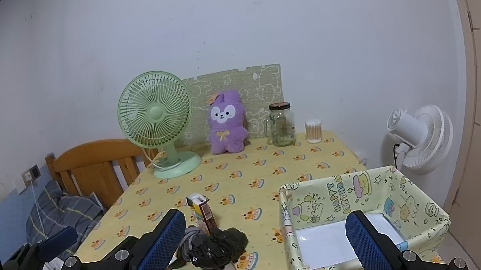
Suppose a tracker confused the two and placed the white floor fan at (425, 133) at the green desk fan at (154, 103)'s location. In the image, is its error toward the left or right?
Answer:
left
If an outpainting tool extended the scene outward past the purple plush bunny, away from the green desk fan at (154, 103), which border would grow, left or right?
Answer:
right
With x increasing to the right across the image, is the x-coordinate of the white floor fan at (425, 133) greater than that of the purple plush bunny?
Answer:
yes
